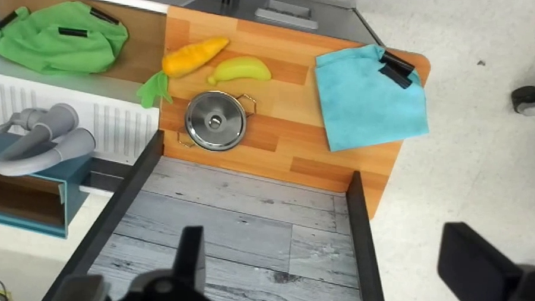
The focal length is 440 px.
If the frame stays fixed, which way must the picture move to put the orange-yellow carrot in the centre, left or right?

Right

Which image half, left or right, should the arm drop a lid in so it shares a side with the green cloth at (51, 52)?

Left

